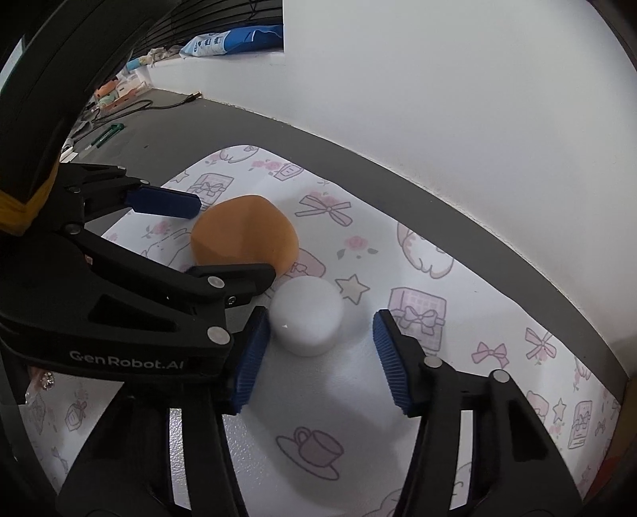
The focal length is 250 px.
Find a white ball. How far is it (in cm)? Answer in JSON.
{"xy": [306, 308], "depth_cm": 11.0}
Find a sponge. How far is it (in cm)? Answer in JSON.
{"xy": [239, 230], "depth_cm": 13.7}
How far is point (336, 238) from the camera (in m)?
0.16
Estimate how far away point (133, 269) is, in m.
0.06
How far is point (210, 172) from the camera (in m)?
0.20
